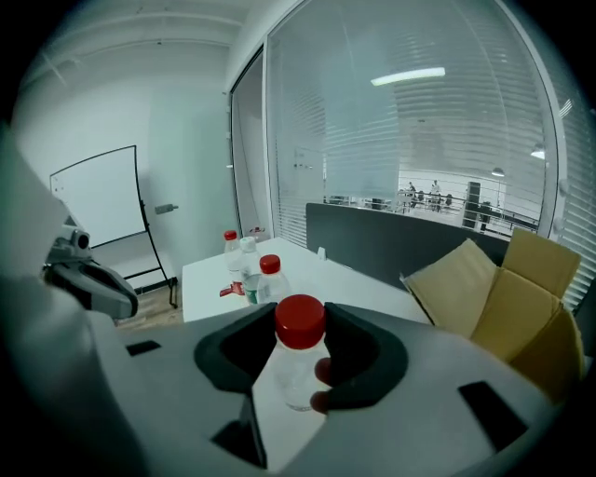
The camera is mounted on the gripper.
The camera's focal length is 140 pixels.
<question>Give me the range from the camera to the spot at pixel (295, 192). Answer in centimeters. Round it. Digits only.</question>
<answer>79</answer>
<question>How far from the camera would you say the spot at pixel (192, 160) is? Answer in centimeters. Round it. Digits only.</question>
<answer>116</answer>
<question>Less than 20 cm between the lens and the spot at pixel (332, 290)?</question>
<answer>No.</answer>
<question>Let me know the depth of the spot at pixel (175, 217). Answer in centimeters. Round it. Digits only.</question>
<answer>116</answer>
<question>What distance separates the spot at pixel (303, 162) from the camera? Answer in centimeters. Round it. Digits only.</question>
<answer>69</answer>
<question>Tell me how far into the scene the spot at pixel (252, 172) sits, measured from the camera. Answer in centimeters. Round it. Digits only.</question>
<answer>192</answer>
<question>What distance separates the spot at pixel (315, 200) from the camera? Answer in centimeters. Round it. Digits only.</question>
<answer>70</answer>
